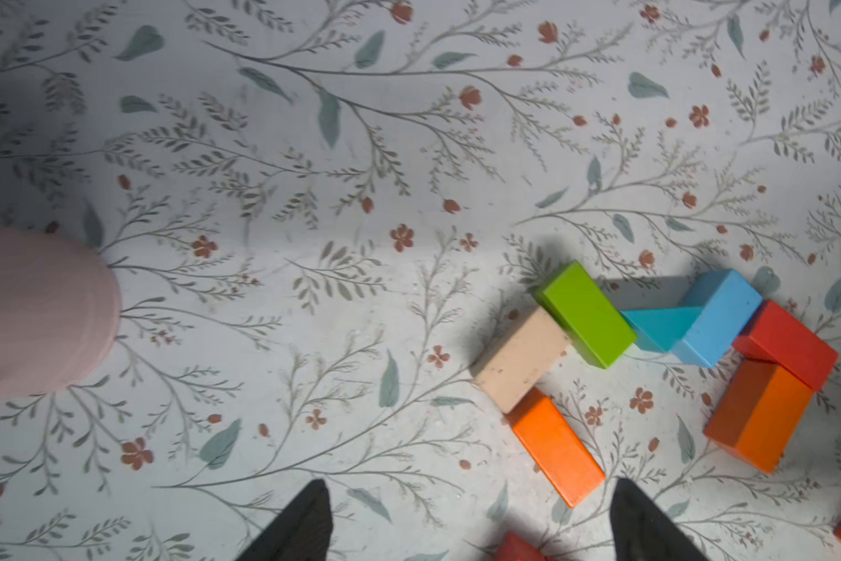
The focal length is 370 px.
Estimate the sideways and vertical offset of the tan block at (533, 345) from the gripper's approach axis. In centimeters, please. To line the gripper up with the tan block at (533, 345) in its own frame, it should move 3.9 centimeters right and 4.3 centimeters down.
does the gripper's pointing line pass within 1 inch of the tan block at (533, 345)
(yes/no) No.
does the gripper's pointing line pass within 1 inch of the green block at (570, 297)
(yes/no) No.
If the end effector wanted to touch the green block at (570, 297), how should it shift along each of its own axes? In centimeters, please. It's 6.2 centimeters right, 2.0 centimeters down and 13.8 centimeters forward in the gripper's frame.
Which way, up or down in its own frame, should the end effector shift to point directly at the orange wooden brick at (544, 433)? Move down.
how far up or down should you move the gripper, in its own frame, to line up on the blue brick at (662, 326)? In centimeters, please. In the gripper's own frame, the vertical correction needed to align with the blue brick at (662, 326) is 3.8 centimeters down.
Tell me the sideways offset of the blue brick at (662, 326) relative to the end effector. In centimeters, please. Maybe 12.2 centimeters right.
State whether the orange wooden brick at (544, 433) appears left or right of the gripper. Right, that's it.
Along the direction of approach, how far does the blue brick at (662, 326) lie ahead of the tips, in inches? 5.3 inches forward.
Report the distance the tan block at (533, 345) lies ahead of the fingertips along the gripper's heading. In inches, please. I'd say 4.8 inches.
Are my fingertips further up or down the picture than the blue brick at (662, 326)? The fingertips are further down in the picture.
